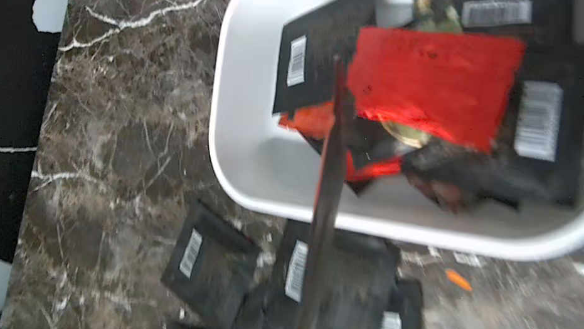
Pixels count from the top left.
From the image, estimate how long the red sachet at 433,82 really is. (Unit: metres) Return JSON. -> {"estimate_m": 0.096}
